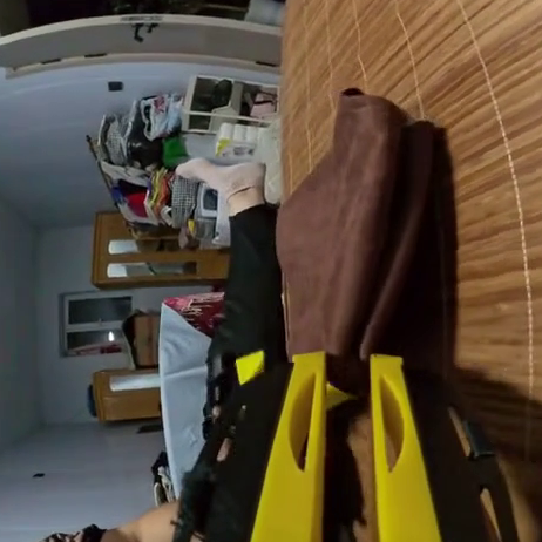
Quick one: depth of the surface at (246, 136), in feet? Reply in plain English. About 9.3 feet from the camera.
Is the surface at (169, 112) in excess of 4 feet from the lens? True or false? true
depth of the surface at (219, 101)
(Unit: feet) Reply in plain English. The depth is 8.8 feet.
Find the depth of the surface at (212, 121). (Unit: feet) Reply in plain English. I'd estimate 9.1 feet.
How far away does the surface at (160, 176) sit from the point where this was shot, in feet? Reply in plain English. I'd estimate 9.3 feet.
